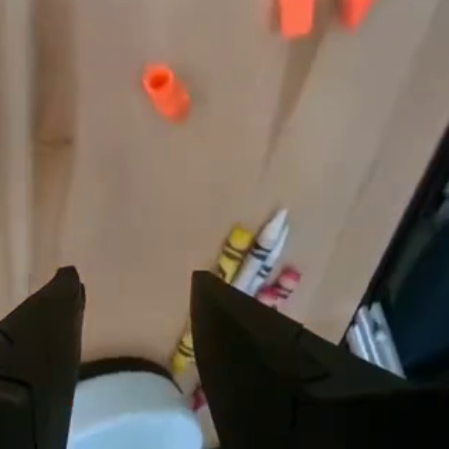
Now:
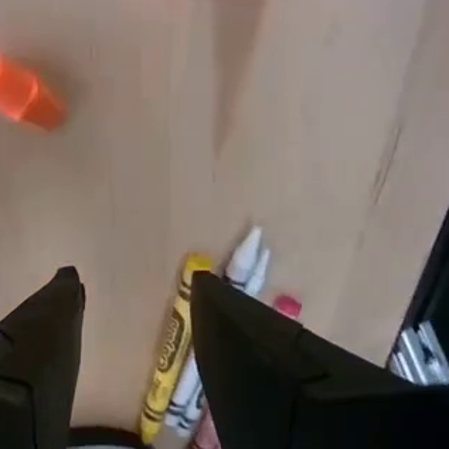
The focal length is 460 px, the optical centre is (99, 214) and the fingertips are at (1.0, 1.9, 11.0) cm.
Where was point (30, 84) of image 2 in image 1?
[183, 92]
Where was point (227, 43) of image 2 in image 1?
[291, 79]
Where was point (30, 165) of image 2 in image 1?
[159, 146]
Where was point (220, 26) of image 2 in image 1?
[289, 67]
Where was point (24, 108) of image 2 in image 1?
[176, 108]
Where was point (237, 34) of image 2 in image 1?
[298, 74]
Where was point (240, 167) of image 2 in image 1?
[281, 165]
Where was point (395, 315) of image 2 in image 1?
[357, 295]
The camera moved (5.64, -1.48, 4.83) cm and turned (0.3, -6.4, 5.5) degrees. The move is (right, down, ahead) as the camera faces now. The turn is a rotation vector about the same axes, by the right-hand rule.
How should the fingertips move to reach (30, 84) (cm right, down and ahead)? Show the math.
Same point in image 1: (183, 92)
Lens distortion: small
Corrected for the turn = (183, 92) rotated by (-0.3, 6.4, -5.5) degrees = (225, 81)
Disparity in x = 225 − 30 = 195 px
Pixels from centre = 225 − 99 = 126 px
Depth = (focal length × move right − pixels from centre × move ahead) ÷ disparity = (460 × 5.64 − 126 × 4.83) ÷ 195 = (2594.4 − 608.58) ÷ 195 = 1985.82 ÷ 195 = 10.2 cm
Right of the camera = (x − centre x) × depth ÷ focal length = (30 − 99) × 10.2 ÷ 460 = -1.5 cm
Down from the camera = (y − centre y) × depth ÷ focal length = (84 − 214) × 10.2 ÷ 460 = -2.9 cm
Offset = (right, down, depth) − fingertips = (-1.5, -2.9, 10.2) − (1.0, 1.9, 11.0) = (-2.5, -4.8, -0.8) cm
If I closed now, would that point be between the fingertips? no
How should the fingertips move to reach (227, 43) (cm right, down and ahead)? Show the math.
Same point in image 1: (291, 79)
Lens distortion: small
Corrected for the turn = (291, 79) rotated by (-0.3, 6.4, -5.5) degrees = (339, 53)
Disparity in x = 339 − 227 = 112 px
Pixels from centre = 339 − 99 = 240 px
Depth = (focal length × move right − pixels from centre × move ahead) ÷ disparity = (460 × 5.64 − 240 × 4.83) ÷ 112 = (2594.4 − 1159.2) ÷ 112 = 1435.2 ÷ 112 = 12.8 cm
Right of the camera = (x − centre x) × depth ÷ focal length = (227 − 99) × 12.8 ÷ 460 = 3.6 cm
Down from the camera = (y − centre y) × depth ÷ focal length = (43 − 214) × 12.8 ÷ 460 = -4.8 cm
Offset = (right, down, depth) − fingertips = (3.6, -4.8, 12.8) − (1.0, 1.9, 11.0) = (2.6, -6.7, 1.8) cm
If I closed now, would that point be between the fingertips? no
